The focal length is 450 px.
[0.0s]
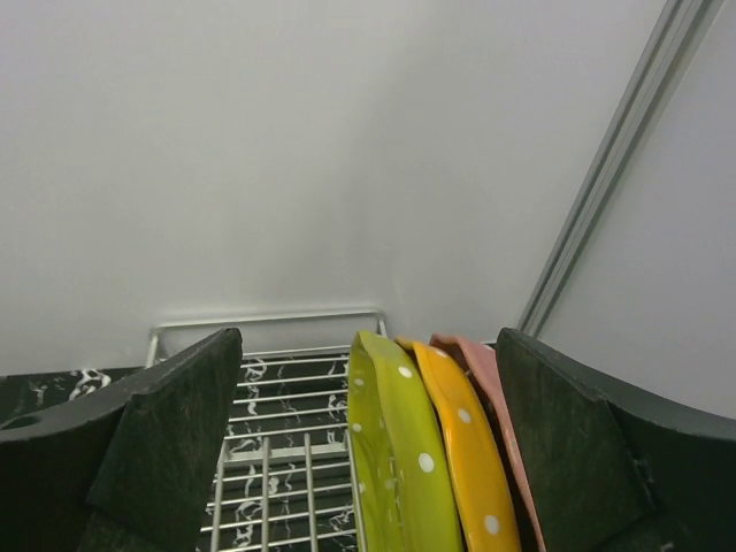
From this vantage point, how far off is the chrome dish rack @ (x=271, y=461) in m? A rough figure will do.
about 0.54 m
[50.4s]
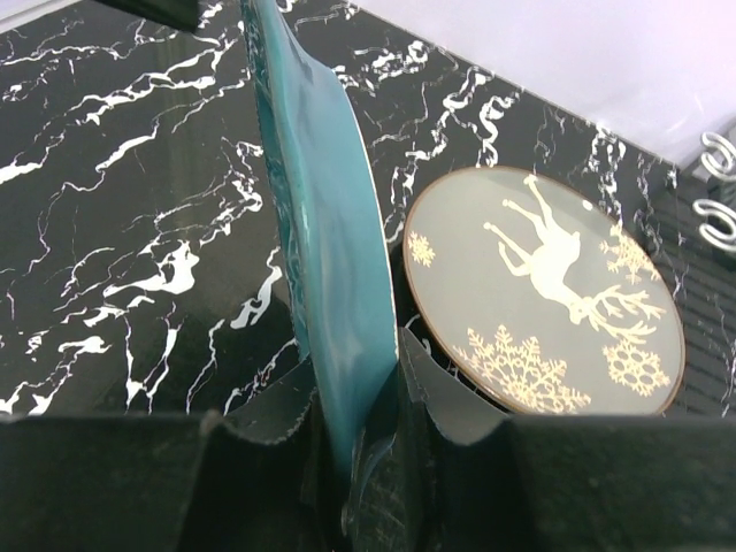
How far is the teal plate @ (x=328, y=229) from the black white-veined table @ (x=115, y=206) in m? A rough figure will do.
about 0.25 m
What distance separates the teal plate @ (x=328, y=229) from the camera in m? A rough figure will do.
about 0.09 m
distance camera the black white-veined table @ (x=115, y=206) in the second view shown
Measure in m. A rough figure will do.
about 0.29 m
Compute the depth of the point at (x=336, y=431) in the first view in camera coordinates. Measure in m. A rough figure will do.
about 0.57 m
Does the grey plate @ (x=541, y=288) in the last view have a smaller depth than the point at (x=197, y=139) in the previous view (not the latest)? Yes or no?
yes
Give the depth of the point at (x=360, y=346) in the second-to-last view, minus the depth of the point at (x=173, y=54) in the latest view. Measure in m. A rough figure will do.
-0.11 m
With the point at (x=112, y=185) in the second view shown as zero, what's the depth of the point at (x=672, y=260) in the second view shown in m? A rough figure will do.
about 0.12 m
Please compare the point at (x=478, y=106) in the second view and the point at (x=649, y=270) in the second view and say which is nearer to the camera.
the point at (x=649, y=270) in the second view
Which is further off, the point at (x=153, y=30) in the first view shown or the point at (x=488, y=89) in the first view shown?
the point at (x=488, y=89) in the first view shown
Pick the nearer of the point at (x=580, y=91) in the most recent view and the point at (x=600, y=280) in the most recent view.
the point at (x=600, y=280) in the most recent view
